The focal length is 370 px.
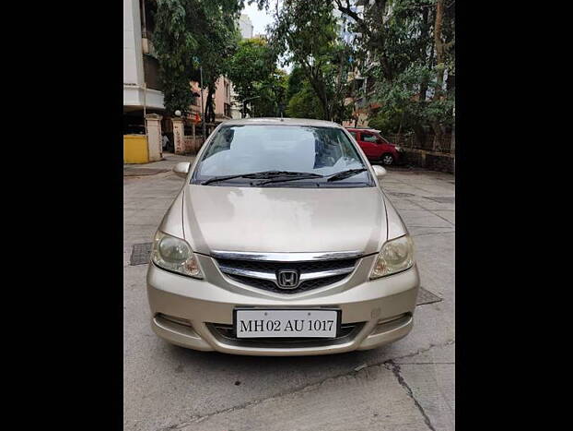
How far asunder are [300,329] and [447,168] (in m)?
13.5

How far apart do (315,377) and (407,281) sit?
73cm

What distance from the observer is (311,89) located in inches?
1044

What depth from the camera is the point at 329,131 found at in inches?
125

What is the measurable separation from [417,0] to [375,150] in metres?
5.54

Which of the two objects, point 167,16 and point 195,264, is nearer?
point 195,264

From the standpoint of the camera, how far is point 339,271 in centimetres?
185

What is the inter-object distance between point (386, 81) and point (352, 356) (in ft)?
43.8

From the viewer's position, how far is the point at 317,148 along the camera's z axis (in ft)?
9.63

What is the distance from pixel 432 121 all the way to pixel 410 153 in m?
3.65

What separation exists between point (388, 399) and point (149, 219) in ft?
15.9

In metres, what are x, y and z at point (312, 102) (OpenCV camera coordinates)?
(1.98, -8.48, 27.76)

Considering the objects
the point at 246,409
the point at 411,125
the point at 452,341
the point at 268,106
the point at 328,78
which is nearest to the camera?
the point at 246,409

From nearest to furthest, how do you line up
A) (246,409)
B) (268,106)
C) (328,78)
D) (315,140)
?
(246,409) → (315,140) → (328,78) → (268,106)

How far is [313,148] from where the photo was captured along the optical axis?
2.92 meters

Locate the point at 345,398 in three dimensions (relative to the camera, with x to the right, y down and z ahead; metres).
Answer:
(0.31, 0.94, 1.89)

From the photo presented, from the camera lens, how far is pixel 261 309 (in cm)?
175

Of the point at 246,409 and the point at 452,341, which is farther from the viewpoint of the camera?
the point at 452,341

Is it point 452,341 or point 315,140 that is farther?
point 315,140

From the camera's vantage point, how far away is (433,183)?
36.8 ft

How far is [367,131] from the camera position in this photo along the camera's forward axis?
15.5 meters

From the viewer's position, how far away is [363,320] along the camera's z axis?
1.85 m

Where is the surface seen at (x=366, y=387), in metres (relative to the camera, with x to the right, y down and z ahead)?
(0.43, 0.92, 1.98)
